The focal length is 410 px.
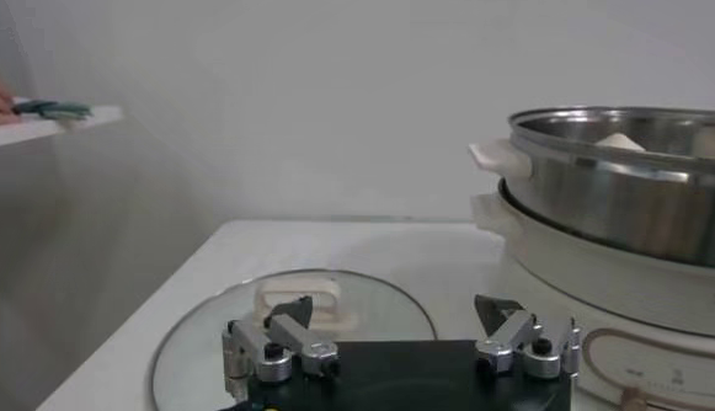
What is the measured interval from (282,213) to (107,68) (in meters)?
0.384

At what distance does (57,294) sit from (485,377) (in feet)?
3.381

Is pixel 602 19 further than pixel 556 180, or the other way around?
pixel 602 19

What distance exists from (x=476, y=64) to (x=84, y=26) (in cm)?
64.6

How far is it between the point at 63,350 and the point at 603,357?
3.624 feet

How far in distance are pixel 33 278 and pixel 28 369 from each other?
0.267m

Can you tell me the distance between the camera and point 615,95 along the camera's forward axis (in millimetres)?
627

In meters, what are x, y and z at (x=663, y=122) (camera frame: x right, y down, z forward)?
(0.355, -0.096, 0.456)

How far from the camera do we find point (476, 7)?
0.609 metres

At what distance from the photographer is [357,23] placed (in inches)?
25.05

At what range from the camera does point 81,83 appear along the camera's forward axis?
71.9 centimetres

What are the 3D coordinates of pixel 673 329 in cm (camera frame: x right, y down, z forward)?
(22.9, 8.9, 28.2)

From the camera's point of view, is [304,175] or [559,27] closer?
[559,27]

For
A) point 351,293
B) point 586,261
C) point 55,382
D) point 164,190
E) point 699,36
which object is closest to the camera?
point 586,261

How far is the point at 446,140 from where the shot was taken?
2.245 ft

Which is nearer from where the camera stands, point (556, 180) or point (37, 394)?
point (556, 180)

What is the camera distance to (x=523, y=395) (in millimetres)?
139

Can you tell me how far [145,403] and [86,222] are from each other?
0.603 meters

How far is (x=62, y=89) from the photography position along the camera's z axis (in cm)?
72.8

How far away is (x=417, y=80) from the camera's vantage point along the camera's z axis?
2.150 ft

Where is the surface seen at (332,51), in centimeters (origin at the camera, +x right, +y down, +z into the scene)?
(-3.9, -24.7, 65.4)

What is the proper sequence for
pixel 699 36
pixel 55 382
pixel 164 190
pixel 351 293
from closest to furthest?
1. pixel 351 293
2. pixel 699 36
3. pixel 164 190
4. pixel 55 382

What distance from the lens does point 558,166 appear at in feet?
1.041
